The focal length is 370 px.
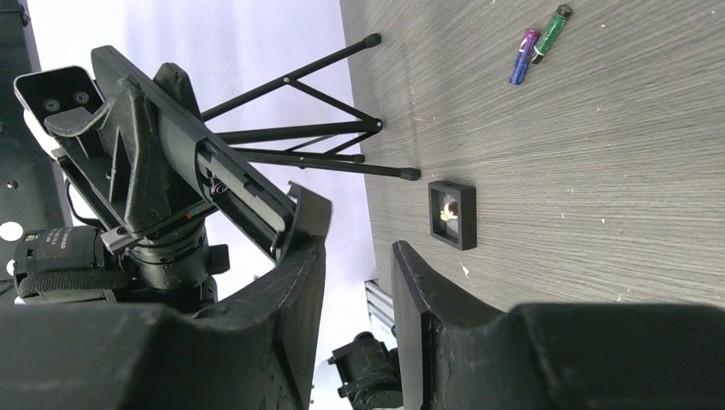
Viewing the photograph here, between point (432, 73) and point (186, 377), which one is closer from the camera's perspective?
point (186, 377)

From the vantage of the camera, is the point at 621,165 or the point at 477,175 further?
the point at 477,175

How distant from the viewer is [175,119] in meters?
0.158

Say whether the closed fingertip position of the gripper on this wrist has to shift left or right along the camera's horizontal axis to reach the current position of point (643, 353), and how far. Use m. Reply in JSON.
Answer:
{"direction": "right", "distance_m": 0.027}

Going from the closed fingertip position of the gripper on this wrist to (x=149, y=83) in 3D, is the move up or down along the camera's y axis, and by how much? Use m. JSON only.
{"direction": "up", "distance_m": 0.072}

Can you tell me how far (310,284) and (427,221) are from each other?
422 millimetres

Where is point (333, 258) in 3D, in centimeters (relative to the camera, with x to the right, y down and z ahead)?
(-6.7, 11.4, 80.6)

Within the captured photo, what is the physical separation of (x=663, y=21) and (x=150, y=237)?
31.4cm

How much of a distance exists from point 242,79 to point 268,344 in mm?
755

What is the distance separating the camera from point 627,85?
9.10 inches

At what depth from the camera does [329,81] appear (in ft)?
2.418

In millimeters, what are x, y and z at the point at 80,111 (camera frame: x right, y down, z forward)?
(-185, -62, 238)

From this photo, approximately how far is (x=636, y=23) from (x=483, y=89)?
14.8 centimetres

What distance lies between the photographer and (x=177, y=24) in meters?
0.689

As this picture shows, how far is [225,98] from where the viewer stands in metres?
0.720

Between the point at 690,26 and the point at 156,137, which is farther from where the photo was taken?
the point at 690,26

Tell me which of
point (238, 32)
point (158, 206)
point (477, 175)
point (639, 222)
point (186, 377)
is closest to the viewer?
point (186, 377)

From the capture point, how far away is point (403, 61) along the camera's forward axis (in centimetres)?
50.6

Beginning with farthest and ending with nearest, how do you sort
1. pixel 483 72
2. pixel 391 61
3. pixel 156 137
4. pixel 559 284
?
pixel 391 61 → pixel 483 72 → pixel 559 284 → pixel 156 137

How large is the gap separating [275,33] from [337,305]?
22.95 inches

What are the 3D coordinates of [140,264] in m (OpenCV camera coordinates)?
(-0.165, 0.043, 0.270)

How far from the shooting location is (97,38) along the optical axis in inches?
25.77

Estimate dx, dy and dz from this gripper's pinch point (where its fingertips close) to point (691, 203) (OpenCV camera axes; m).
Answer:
(0.189, -0.018, 0.059)

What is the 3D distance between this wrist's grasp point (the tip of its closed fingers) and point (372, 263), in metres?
0.695

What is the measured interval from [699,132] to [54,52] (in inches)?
34.55

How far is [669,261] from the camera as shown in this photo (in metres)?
0.223

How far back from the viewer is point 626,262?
0.250 m
